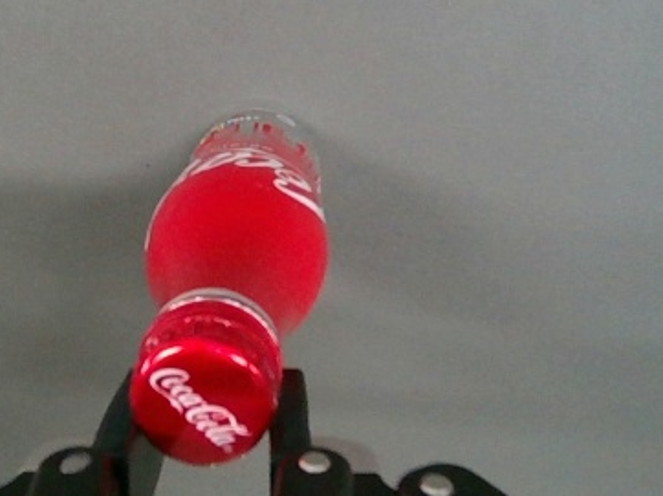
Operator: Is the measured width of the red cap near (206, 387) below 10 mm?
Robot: No
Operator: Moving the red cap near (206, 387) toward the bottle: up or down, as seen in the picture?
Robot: Up
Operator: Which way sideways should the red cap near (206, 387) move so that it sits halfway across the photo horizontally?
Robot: Right
